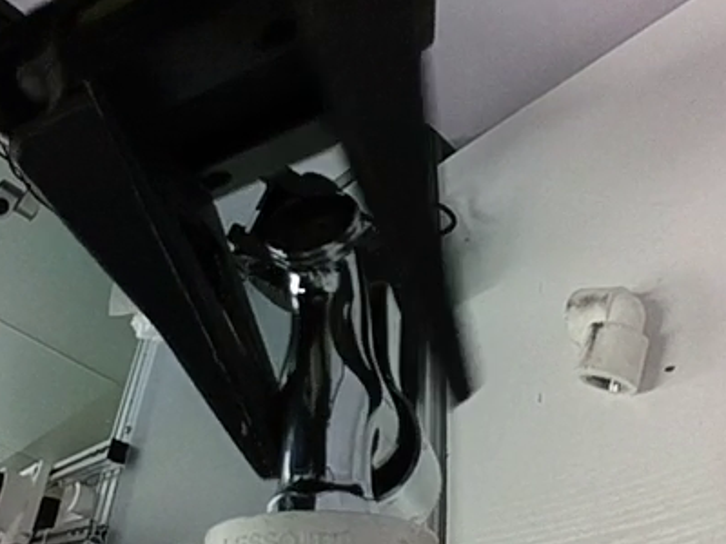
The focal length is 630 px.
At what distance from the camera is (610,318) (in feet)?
1.059

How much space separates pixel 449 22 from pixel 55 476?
34.35 inches

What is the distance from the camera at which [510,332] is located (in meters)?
0.420

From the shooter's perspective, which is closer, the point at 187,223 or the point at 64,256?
the point at 187,223

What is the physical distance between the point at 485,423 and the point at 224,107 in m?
0.323

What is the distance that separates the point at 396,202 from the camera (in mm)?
104

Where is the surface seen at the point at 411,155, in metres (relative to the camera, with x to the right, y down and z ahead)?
(0.008, -0.020, 0.104)

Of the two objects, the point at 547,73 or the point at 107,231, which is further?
the point at 547,73

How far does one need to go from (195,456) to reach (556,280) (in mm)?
421

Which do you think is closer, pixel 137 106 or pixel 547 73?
pixel 137 106

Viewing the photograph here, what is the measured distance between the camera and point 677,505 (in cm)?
27.1

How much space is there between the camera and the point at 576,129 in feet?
1.551

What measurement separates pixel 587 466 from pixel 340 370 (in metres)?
0.266

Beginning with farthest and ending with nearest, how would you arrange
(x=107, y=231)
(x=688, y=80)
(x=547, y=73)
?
1. (x=547, y=73)
2. (x=688, y=80)
3. (x=107, y=231)

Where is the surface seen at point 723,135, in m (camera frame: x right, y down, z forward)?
(0.237, -0.089, 0.359)

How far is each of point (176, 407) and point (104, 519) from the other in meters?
0.186

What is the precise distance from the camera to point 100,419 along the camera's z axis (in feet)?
6.473

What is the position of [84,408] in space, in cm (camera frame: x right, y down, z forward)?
(-93.4, 46.4, 193.0)

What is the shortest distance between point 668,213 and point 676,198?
0.039 ft

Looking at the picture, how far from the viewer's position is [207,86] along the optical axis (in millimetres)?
114

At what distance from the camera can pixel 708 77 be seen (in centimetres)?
39.0

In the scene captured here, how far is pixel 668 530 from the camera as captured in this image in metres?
0.267

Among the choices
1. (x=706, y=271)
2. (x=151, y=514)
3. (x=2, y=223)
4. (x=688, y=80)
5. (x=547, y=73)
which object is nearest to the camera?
(x=706, y=271)
